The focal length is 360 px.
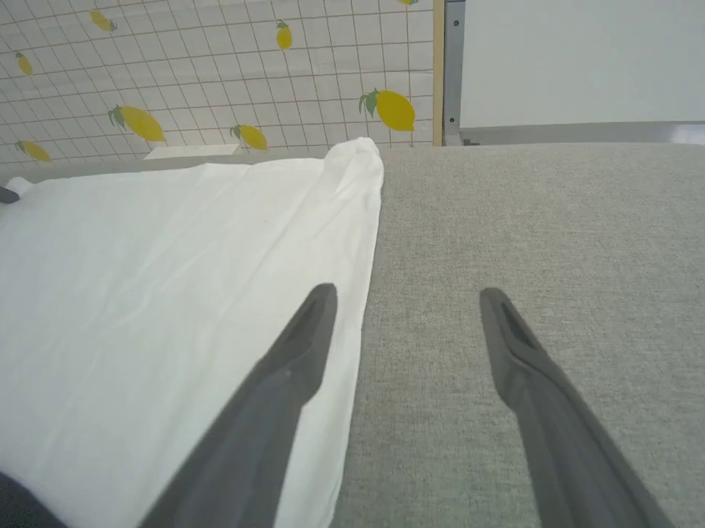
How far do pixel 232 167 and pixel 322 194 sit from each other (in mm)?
96

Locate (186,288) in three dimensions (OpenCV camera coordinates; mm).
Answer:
(-89, 13, 203)

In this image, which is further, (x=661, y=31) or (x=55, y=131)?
(x=55, y=131)

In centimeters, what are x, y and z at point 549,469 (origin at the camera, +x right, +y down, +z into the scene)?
(3.6, 3.8, 6.2)

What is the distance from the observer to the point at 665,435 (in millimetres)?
123

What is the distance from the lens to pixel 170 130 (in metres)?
0.842

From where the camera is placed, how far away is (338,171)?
0.895ft

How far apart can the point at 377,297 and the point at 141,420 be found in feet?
0.375

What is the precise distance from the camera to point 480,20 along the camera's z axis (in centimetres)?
72.5

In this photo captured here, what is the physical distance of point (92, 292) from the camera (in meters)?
0.211

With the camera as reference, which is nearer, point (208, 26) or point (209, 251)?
point (209, 251)

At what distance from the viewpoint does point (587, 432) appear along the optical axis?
0.060m

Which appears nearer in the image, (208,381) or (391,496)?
(391,496)

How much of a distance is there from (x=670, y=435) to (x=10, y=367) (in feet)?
0.954

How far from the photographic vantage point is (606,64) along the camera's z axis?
2.413 feet

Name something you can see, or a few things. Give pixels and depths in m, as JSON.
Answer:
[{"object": "pale panel", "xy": [659, 59], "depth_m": 0.707}, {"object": "lemon-patterned tiled wall", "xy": [181, 74], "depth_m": 0.745}]

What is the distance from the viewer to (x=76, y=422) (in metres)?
0.158

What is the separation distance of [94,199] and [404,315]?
0.265m
